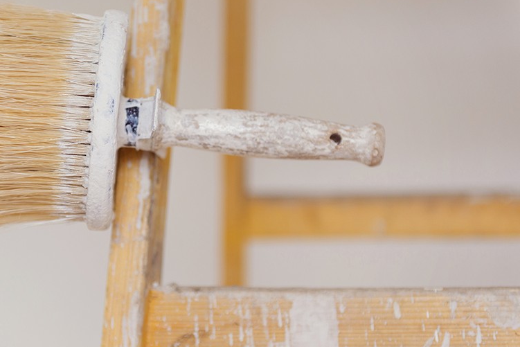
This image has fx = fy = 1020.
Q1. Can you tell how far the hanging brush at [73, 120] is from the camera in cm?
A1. Depth: 56.1 cm.

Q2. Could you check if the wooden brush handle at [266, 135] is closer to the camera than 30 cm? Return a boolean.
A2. false

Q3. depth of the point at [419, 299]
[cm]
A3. That's 55.6 cm.

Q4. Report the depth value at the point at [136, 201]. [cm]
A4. I'd say 59.0 cm.

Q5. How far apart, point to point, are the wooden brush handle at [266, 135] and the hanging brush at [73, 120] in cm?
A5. The distance is about 10.8 cm.

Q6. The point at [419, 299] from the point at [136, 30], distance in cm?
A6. About 22.4 cm.

